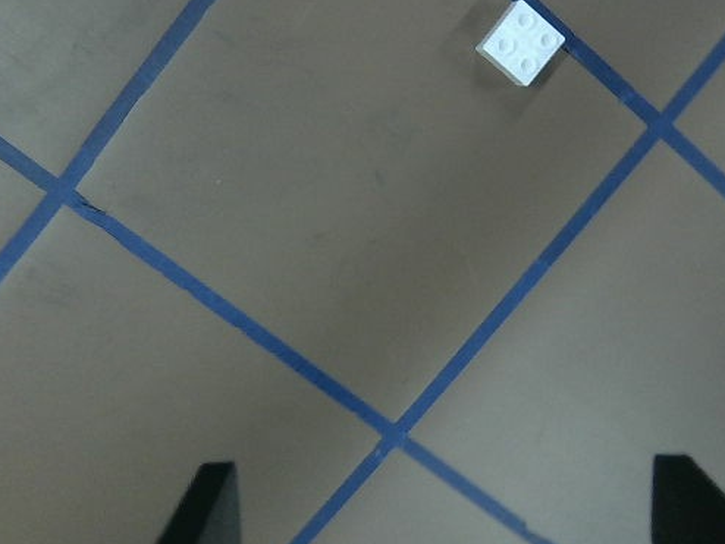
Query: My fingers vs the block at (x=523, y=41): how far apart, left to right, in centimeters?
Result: right: 5.7
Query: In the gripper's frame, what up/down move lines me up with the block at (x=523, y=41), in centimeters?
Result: up: 13.3
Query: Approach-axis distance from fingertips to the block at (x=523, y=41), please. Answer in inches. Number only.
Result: 8.3
